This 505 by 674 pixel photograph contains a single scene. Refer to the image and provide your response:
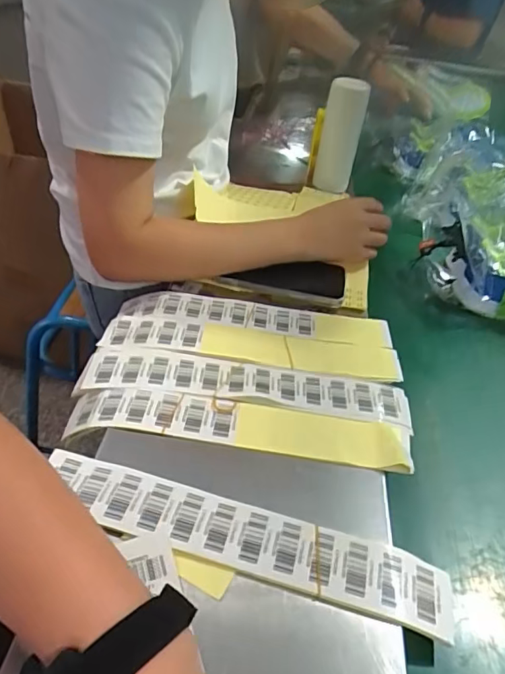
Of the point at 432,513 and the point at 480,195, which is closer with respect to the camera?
the point at 432,513

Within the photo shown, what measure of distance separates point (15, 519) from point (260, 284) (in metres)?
0.400

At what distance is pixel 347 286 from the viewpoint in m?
0.635

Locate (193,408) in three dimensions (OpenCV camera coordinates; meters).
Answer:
(-0.053, 0.064, 0.453)

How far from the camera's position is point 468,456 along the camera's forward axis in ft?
1.617

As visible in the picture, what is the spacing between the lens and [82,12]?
444mm

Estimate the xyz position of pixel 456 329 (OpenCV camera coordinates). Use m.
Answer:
(0.264, -0.009, 0.653)

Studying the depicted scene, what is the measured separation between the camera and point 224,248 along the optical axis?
587 mm

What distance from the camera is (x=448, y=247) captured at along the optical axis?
71.7 cm

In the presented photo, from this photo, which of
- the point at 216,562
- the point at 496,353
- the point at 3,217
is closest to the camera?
the point at 216,562

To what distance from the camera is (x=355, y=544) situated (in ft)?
1.221

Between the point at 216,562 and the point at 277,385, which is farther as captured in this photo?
the point at 277,385

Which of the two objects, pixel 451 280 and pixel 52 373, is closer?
pixel 451 280

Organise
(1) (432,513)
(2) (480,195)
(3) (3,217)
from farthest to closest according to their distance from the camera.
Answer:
(3) (3,217), (2) (480,195), (1) (432,513)

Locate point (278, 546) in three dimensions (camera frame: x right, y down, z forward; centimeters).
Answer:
(1.9, 15.0, 36.2)

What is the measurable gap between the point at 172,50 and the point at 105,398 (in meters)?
0.347

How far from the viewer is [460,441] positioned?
19.99 inches

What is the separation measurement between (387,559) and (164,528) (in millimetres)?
164

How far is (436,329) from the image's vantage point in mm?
649

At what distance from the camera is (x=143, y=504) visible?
37.5cm

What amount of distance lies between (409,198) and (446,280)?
29.6 centimetres

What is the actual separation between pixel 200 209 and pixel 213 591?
56.1 centimetres

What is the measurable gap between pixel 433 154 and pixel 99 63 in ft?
2.181
